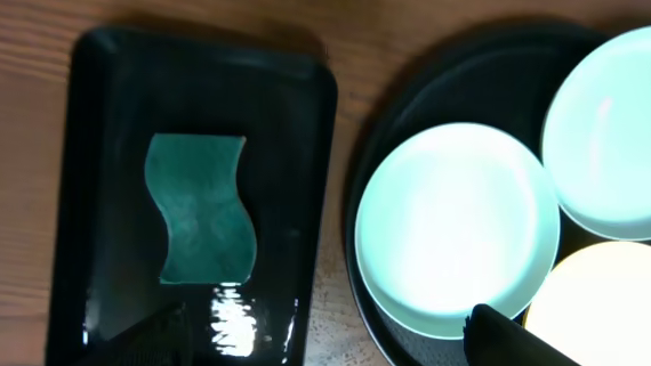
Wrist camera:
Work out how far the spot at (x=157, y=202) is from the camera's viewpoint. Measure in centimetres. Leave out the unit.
28.5
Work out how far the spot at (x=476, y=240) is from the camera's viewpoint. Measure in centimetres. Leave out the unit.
33.8
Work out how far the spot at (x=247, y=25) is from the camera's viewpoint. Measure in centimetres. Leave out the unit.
30.9
